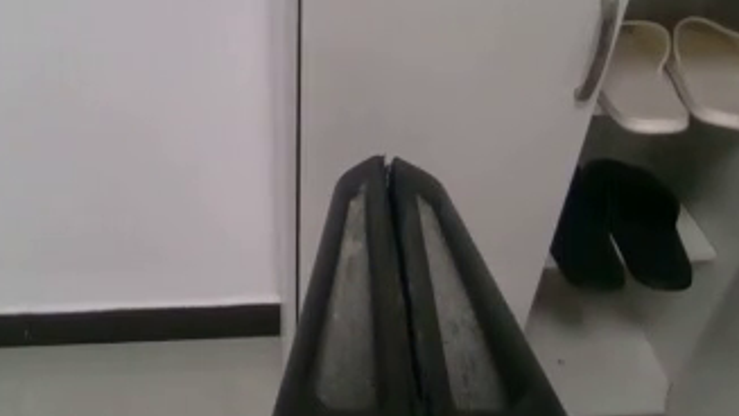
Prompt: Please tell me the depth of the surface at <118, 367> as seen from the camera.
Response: Approx. 124.1cm.

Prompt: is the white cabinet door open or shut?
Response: The cabinet door is open.

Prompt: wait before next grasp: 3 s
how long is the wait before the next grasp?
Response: The wait is 3 s.

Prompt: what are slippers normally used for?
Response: They're worn on the feet, usually indoors.

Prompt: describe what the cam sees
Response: A dark gripper with its fingers together points at an open white cabinet holding a cream pair and a black pair of slippers on its shelves.

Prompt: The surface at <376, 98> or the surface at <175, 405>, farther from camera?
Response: The surface at <175, 405>.

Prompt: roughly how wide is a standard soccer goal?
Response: About 7.3 m

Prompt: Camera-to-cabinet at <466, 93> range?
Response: Approx. 67.5cm.

